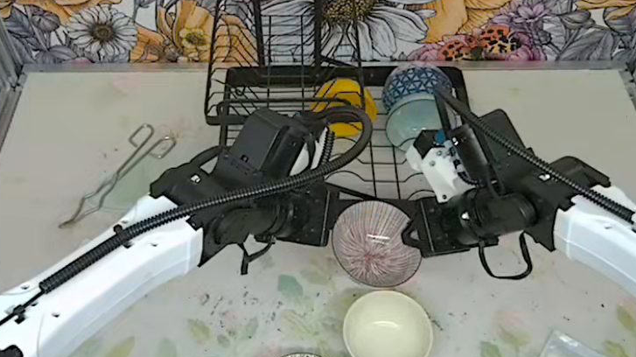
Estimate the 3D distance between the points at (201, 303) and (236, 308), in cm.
5.0
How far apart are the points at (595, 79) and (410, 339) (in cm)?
66.1
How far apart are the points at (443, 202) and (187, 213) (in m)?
0.336
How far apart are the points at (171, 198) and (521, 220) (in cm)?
32.1
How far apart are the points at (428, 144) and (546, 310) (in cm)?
34.0
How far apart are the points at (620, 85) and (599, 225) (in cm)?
76.7
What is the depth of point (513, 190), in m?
0.632
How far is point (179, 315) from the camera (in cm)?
93.3
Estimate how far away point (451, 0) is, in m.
1.170
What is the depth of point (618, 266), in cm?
55.0
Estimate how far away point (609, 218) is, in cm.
56.0
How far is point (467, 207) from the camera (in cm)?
72.4
